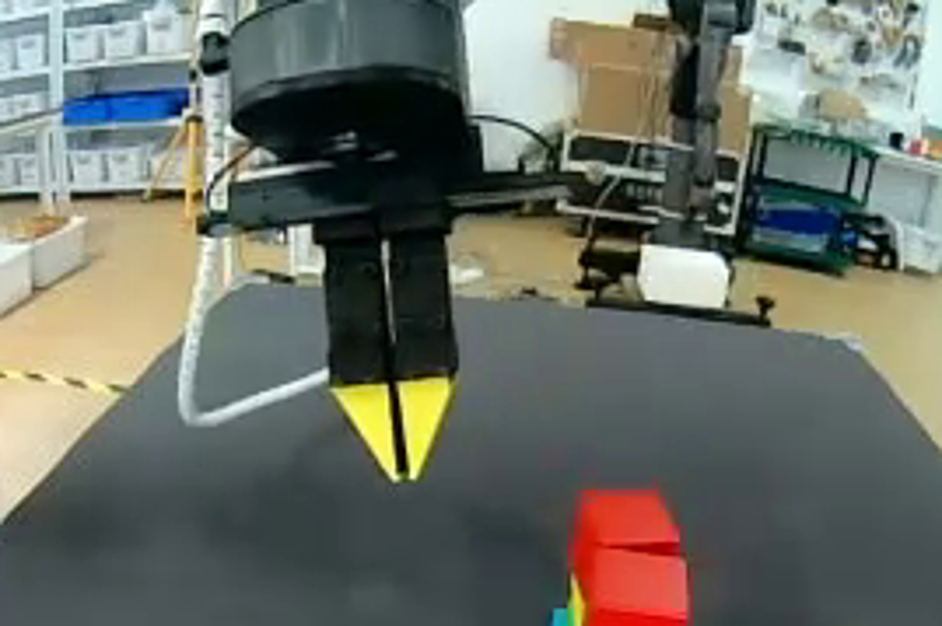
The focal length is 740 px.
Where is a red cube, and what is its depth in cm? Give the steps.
Pixel: (632, 589)
Opposite edges: (583, 612), (688, 612)
Apparent size = 688 - 583 = 105 px
Physical size ≈ 3.2 cm
Distance = focal length · physical size / apparent size = 740 · 3.2 / 105 = 22.6 cm
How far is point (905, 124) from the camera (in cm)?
408.5
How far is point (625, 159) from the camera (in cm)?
373.2
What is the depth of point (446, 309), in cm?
25.8
